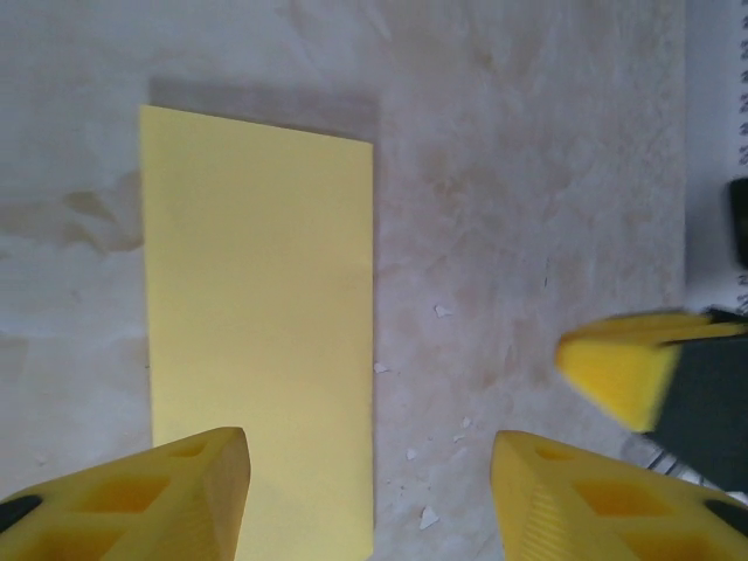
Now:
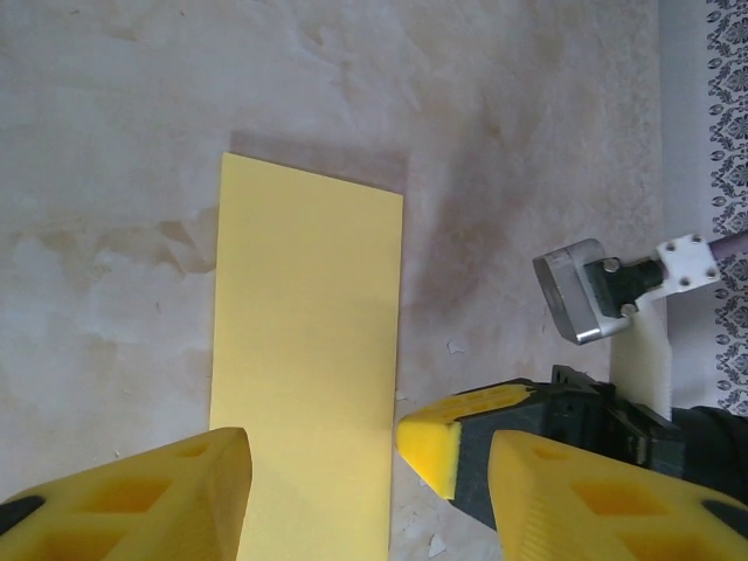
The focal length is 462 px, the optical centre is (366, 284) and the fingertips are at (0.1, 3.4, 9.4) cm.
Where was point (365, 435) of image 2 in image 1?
[339, 414]
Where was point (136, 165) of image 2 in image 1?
[24, 126]
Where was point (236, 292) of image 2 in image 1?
[172, 271]
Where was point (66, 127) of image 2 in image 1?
out of view
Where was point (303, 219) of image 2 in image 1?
[250, 179]
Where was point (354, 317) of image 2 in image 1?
[320, 287]
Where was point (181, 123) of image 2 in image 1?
[81, 71]
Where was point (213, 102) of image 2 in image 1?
[121, 41]
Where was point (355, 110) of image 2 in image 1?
[310, 43]
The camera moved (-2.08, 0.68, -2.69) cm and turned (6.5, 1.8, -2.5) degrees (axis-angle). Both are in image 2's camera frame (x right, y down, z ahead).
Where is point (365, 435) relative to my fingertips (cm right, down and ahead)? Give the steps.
Same point in image 1: (339, 414)
Lens distortion: small
Corrected for the turn = (339, 414) rotated by (-6.5, -1.8, 2.5) degrees = (316, 471)
Disparity in x = 316 - 365 = -49 px
Pixels from centre = 316 - 366 = -50 px
Depth = (focal length × move right - pixels from centre × move ahead) / disparity = (462 × (-2.08) - (-50) × (-2.69)) / (-49) = (-960.96 - 134.5) / (-49) = -1095.46 / (-49) = 22.4 cm
Right of the camera = (x - centre x) × depth / focal length = (365 - 366) × 22.4 / 462 = 0.0 cm
Down from the camera = (y - centre y) × depth / focal length = (435 - 284) × 22.4 / 462 = 7.3 cm
From the fingertips = (right, down, depth) - fingertips = (0.0, 7.3, 22.4) - (0.1, 3.4, 9.4) = (-0.1, 3.9, 13.0) cm
If I closed now, would that point be between the fingertips? no
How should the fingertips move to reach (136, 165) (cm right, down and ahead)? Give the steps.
Same point in image 1: (24, 126)
Lens distortion: small
Corrected for the turn = (24, 126) rotated by (-6.5, -1.8, 2.5) degrees = (19, 165)
Disparity in x = 19 - 136 = -117 px
Pixels from centre = 19 - 366 = -347 px
Depth = (focal length × move right - pixels from centre × move ahead) / disparity = (462 × (-2.08) - (-347) × (-2.69)) / (-117) = (-960.96 - 933.43) / (-117) = -1894.39 / (-117) = 16.2 cm
Right of the camera = (x - centre x) × depth / focal length = (136 - 366) × 16.2 / 462 = -8.1 cm
Down from the camera = (y - centre y) × depth / focal length = (165 - 284) × 16.2 / 462 = -4.2 cm
From the fingertips = (right, down, depth) - fingertips = (-8.1, -4.2, 16.2) - (0.1, 3.4, 9.4) = (-8.2, -7.6, 6.8) cm
If I closed now, would that point be between the fingertips? no
